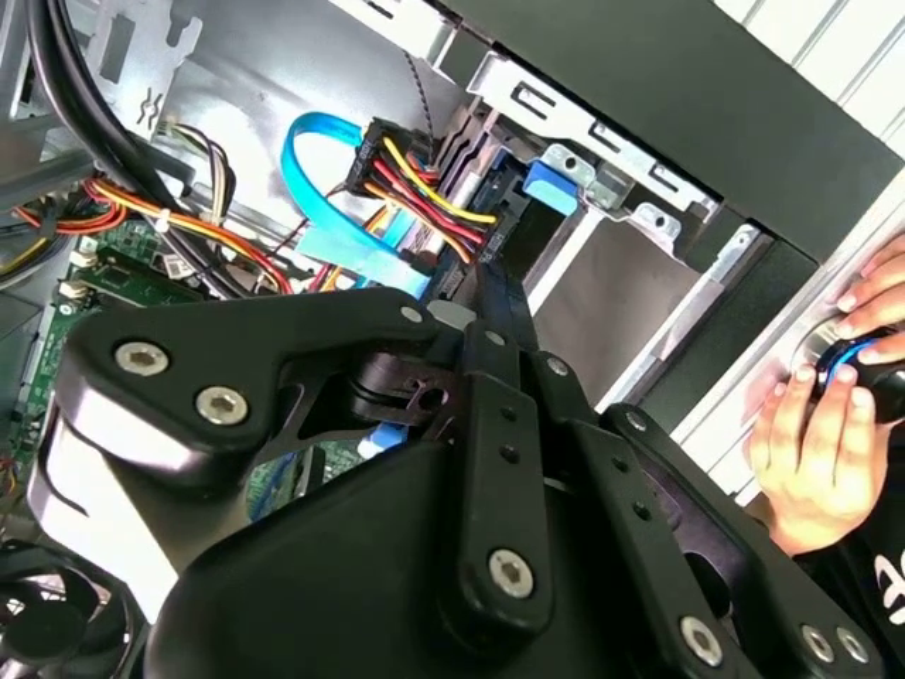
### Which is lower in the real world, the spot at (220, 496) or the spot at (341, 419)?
The spot at (341, 419)

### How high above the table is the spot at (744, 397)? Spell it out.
Zero centimetres

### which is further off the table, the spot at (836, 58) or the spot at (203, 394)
The spot at (203, 394)

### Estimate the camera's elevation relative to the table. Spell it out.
Thirty-three centimetres

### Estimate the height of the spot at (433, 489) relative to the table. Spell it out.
Twenty-seven centimetres

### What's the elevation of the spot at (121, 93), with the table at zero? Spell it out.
Six centimetres

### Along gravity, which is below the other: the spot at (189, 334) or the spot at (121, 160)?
The spot at (121, 160)

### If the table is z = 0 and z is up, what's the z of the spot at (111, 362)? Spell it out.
Twenty-seven centimetres

